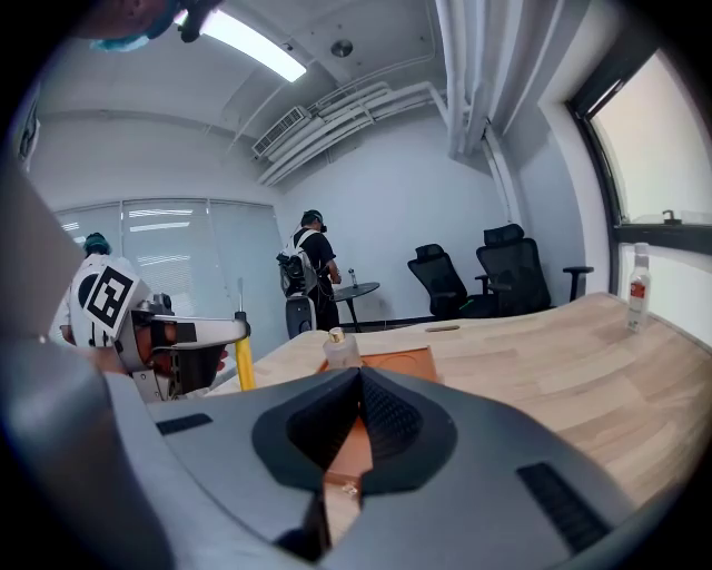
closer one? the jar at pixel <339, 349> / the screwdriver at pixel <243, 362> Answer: screwdriver
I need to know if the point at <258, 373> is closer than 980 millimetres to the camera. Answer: yes
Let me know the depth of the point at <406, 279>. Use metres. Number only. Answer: 2.090
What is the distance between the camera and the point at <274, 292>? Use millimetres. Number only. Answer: 2316
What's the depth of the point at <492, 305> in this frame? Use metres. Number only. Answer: 1.094
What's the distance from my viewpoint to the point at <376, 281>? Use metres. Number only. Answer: 2.259
